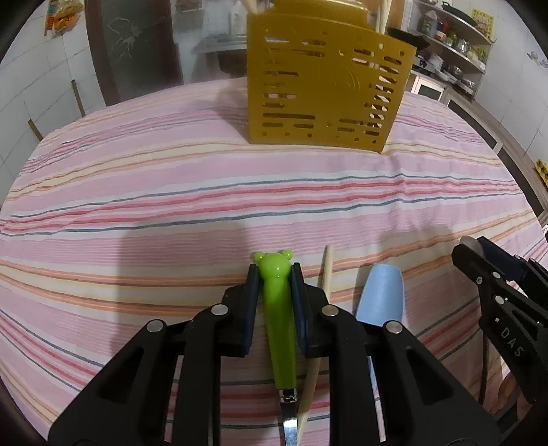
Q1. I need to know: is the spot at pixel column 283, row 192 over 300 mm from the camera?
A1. no

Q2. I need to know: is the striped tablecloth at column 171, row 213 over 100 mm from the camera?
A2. yes

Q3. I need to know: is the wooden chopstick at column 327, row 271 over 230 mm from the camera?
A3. no

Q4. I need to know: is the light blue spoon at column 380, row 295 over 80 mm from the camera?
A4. yes

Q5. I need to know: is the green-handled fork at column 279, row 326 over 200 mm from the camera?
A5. no

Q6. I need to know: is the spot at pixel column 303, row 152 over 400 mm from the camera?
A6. no

